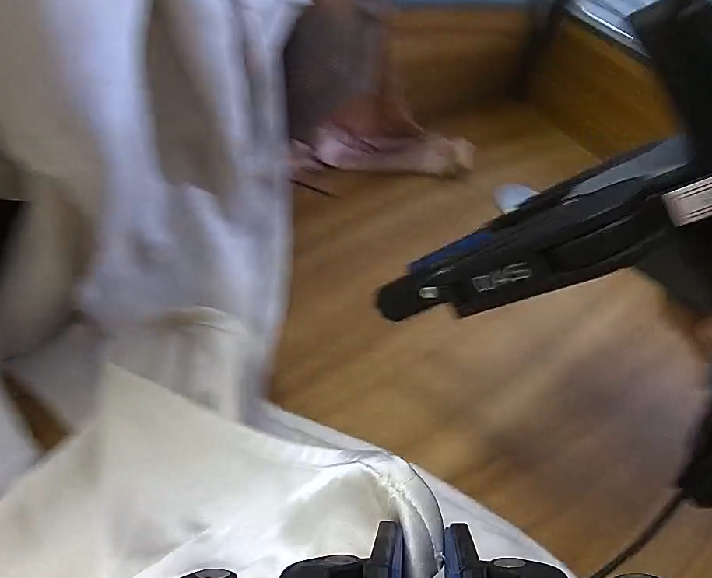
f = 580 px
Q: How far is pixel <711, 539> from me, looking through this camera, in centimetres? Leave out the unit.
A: 29.9
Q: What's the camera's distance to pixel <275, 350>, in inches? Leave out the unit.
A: 13.5
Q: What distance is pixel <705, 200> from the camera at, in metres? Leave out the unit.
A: 0.174
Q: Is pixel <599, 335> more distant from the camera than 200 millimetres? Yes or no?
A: Yes.
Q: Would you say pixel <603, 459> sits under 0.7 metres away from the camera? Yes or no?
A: Yes.
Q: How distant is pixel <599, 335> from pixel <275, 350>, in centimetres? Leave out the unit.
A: 24.0
